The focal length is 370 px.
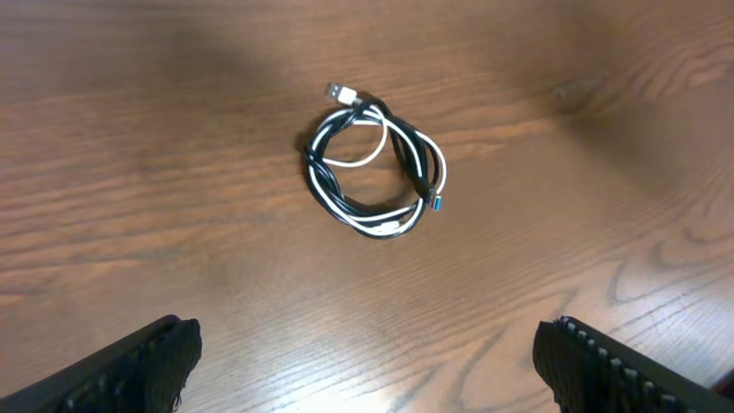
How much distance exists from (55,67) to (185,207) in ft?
0.476

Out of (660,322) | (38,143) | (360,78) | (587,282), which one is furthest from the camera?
(660,322)

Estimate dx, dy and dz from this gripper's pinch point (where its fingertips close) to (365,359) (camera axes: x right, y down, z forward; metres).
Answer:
(-0.003, 0.104, 0.240)

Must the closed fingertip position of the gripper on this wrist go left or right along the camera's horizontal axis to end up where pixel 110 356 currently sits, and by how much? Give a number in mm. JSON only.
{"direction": "left", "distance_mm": 47}

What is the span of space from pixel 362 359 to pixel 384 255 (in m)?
0.096

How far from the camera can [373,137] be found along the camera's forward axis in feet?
1.209

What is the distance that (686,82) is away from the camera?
0.548m

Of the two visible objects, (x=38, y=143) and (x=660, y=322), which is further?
(x=660, y=322)

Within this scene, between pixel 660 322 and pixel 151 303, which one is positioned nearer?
pixel 151 303

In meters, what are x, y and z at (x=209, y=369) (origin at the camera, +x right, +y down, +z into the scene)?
(-0.127, 0.129, 0.293)

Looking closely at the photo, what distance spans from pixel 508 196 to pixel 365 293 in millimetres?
194

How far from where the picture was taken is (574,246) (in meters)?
0.433

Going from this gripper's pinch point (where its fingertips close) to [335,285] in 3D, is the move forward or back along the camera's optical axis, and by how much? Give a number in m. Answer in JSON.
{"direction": "forward", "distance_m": 0.241}

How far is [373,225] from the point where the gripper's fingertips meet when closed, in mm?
238

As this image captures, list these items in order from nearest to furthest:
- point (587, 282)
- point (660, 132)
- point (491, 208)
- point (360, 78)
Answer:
point (360, 78), point (491, 208), point (587, 282), point (660, 132)

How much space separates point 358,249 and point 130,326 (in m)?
0.191

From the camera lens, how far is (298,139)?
1.127 feet

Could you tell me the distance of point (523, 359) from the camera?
38.9cm

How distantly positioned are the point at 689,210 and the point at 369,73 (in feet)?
1.584

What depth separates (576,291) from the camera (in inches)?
16.70

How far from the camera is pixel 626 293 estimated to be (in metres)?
0.450

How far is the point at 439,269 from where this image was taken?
372mm

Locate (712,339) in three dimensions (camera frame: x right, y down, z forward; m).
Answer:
(0.452, 0.174, 0.487)

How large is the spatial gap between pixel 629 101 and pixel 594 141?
0.314ft

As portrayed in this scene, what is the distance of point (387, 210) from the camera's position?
1.187 feet

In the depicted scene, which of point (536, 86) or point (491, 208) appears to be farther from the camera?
point (536, 86)

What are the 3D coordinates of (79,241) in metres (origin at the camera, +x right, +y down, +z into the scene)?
(-0.218, 0.026, 0.277)
